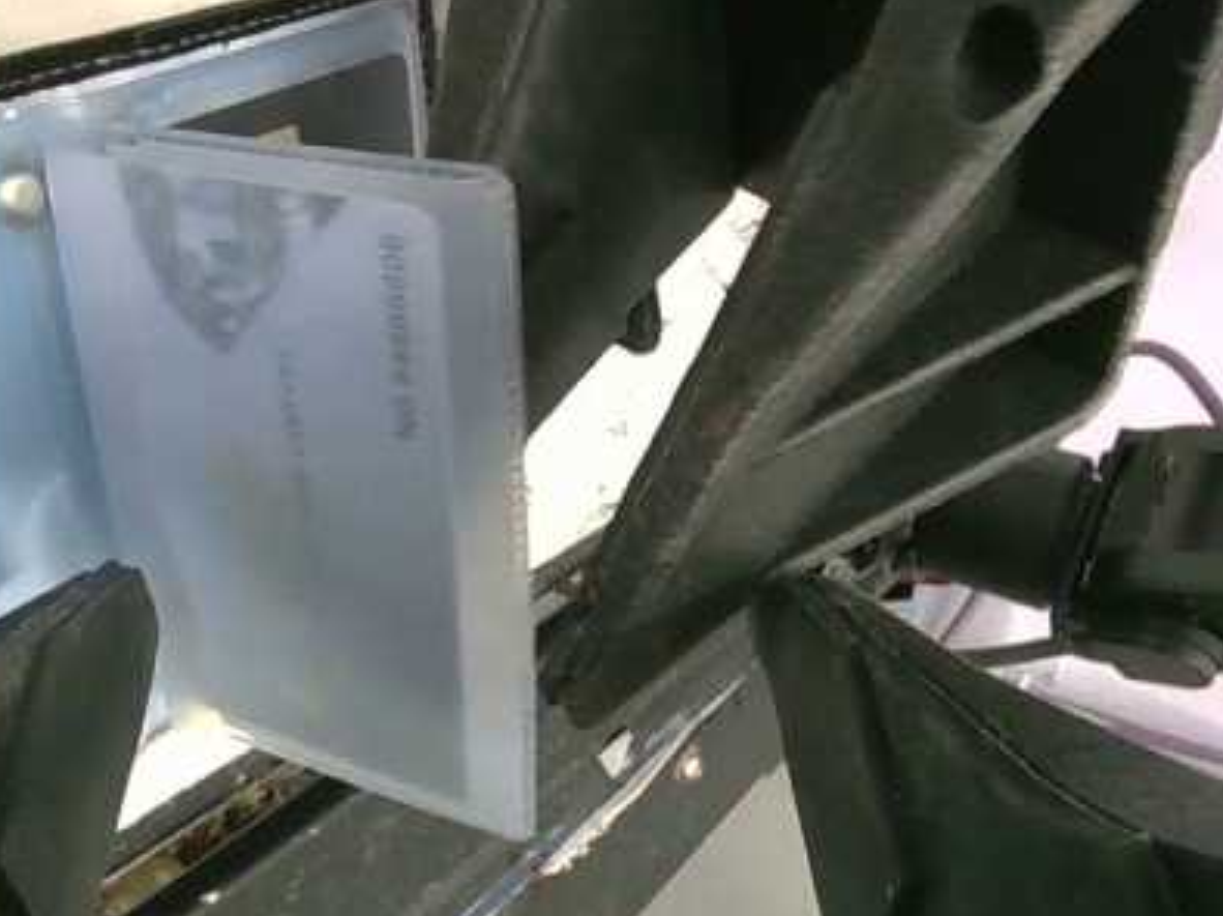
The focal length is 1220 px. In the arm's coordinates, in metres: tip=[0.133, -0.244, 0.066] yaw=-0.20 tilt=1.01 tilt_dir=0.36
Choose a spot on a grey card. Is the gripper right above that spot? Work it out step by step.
Grey card: at (324, 479)
Spot straight below the gripper: (458, 600)
Gap right in the picture: about -0.008 m
Gap up in the picture: about 0.015 m
Picture right, in the arm's axes = (cos(yaw), sin(yaw)) = (cos(-0.20), sin(-0.20)) = (0.980, -0.199)
Picture up, in the arm's axes = (-sin(yaw), cos(yaw)) = (0.199, 0.980)
Move = gap right * picture right + gap up * picture up = -0.008 * (0.980, -0.199) + 0.015 * (0.199, 0.980) = (-0.005, 0.016) m
Goal = tip + move = (0.133, -0.244) + (-0.005, 0.016) = (0.128, -0.228) m
Length of the move = sqrt((-0.005)^2 + 0.016^2) = 0.017 m
Lined up (within 0.02 m)? 0.017 < 0.02, so yes
